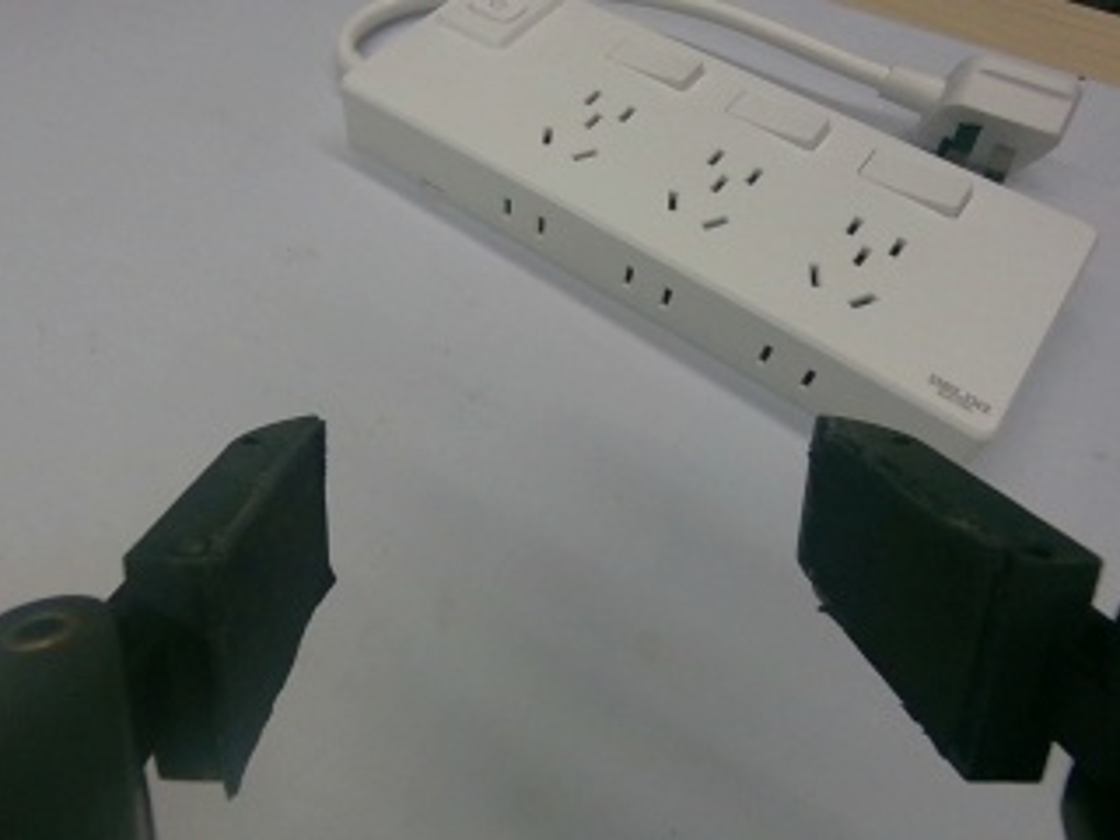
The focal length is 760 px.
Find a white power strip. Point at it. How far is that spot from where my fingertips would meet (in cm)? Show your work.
Where the fingertips would meet: pixel (555, 463), depth ≈ 11.2 cm
White power strip: pixel (715, 211), depth ≈ 21.1 cm
Forward = object depth − fingertip depth = 21.1 − 11.2 = 9.9 cm
Right of the fingertips ≈ 5.2 cm
Down from the fingertips ≈ -6.4 cm
Straight-line distance = √(forward² + right² + down²) = √(9.9² + 5.2² + (-6.4)²) = 12.9 cm
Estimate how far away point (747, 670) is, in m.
0.172
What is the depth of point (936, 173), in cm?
21.6
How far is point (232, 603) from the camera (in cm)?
7.1
